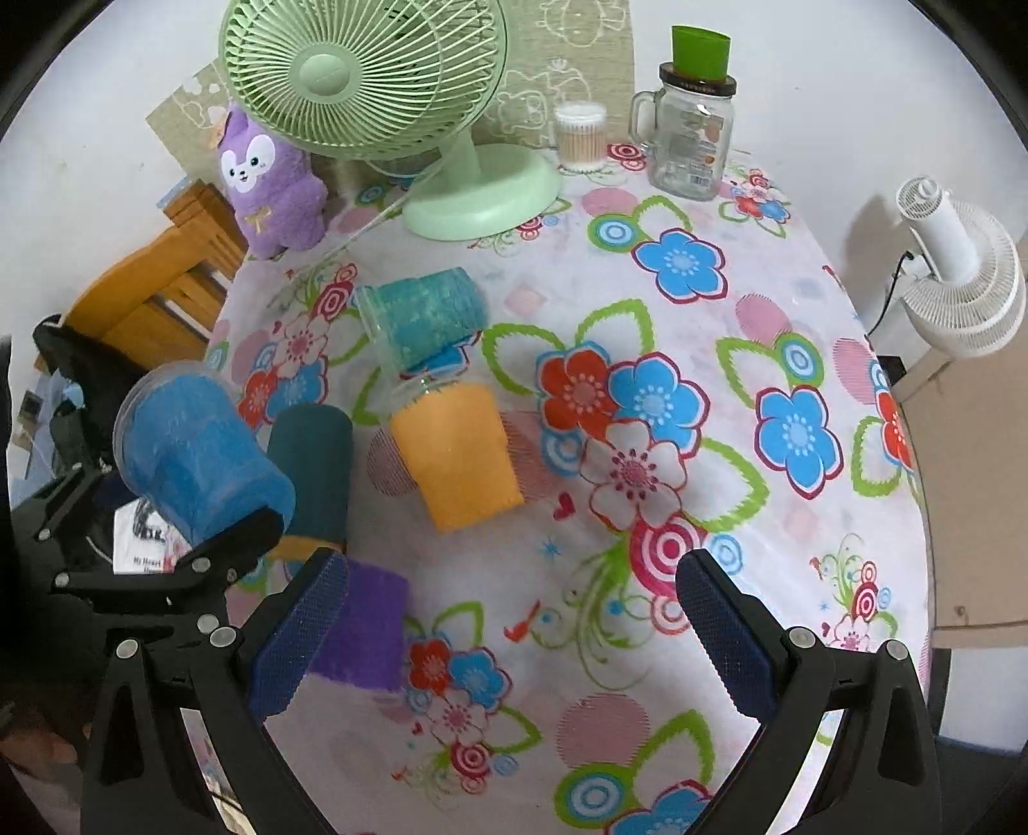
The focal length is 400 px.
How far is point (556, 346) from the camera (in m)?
0.287
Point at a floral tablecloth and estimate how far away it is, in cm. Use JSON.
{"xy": [739, 450], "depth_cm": 23.6}
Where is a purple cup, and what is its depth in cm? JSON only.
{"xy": [363, 627], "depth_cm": 18.3}
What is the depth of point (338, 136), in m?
0.206
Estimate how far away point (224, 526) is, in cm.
11.8
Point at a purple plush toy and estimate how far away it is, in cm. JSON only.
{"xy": [270, 187], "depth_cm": 31.6}
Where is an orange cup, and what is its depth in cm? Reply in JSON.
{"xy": [460, 453], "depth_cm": 20.9}
